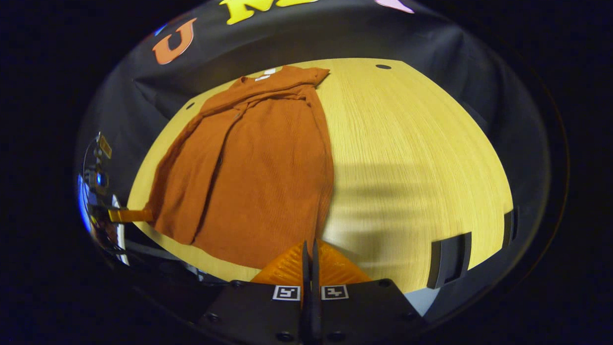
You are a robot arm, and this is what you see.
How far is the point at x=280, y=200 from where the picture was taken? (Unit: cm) Estimated at 20 cm.
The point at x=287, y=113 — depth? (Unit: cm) Close to 30 cm.
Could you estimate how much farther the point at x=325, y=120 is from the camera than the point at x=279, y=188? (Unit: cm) Roughly 6 cm farther from the camera.
